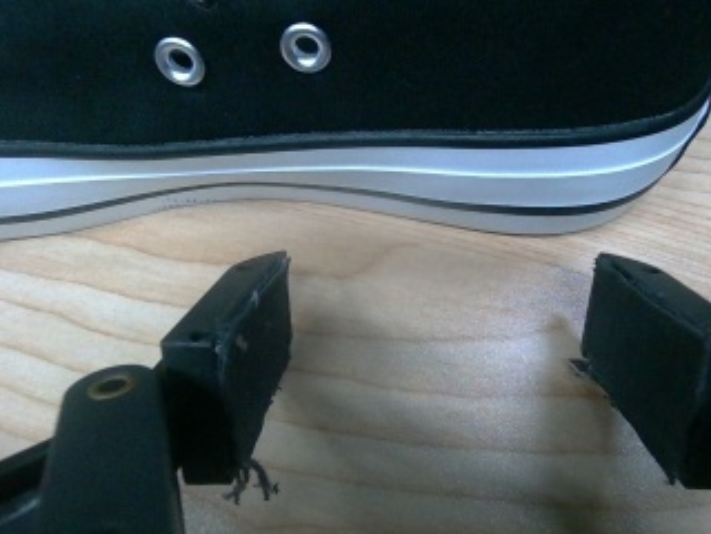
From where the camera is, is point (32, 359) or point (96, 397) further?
point (32, 359)

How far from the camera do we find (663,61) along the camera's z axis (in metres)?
0.080

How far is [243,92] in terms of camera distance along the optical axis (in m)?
0.091

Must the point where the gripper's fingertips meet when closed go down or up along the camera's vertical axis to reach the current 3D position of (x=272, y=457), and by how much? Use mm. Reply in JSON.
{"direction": "down", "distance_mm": 29}

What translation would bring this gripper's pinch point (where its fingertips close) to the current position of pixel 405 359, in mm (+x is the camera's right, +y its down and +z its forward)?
(-6, 12, -7)

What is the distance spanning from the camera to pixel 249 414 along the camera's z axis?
7.3 centimetres

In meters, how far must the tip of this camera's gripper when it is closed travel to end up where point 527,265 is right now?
0.026

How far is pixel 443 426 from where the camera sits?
0.097 m

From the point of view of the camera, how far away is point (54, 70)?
0.091m

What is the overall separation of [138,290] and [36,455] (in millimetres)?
58

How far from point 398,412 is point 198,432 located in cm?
4.4

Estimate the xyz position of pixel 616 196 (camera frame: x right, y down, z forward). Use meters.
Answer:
(0.056, -0.015, 0.100)

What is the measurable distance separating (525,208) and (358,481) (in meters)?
0.068

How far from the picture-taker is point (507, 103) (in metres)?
0.087

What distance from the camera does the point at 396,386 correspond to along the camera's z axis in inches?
4.01

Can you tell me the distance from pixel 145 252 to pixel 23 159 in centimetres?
3.1

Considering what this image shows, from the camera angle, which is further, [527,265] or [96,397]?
[527,265]

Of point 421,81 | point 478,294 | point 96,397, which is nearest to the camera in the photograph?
point 96,397

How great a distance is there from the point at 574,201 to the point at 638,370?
4.1 centimetres

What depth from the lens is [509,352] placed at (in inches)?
4.07

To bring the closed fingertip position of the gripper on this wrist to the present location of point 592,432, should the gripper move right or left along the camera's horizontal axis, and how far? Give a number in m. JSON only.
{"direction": "right", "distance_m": 0.031}

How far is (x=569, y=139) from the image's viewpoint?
90mm

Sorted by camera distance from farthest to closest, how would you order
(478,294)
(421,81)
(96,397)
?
(478,294) > (421,81) > (96,397)

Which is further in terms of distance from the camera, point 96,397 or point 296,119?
point 296,119

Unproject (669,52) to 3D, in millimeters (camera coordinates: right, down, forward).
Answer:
(54, -37, 79)

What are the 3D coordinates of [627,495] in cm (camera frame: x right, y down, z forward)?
(5.2, 4.4, 8.8)

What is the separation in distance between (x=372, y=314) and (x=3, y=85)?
84 mm
